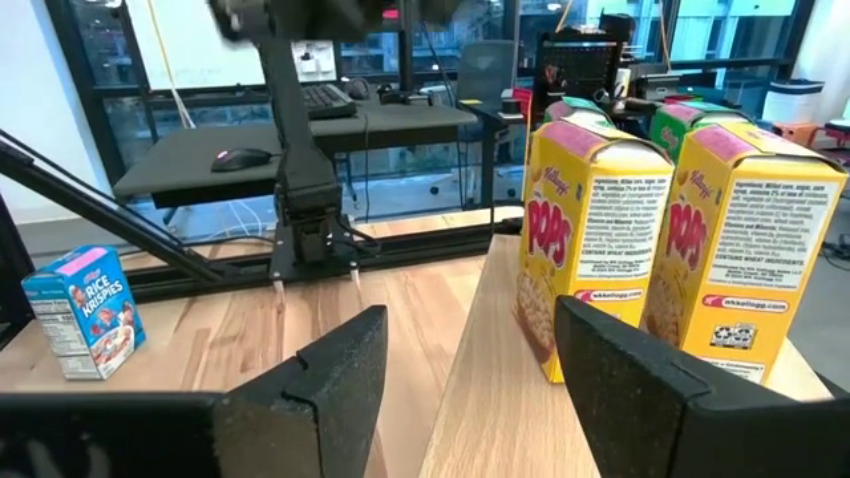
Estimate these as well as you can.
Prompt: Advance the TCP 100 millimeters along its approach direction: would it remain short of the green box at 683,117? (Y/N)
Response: Y

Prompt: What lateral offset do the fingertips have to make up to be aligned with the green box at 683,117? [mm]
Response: right 147 millimeters

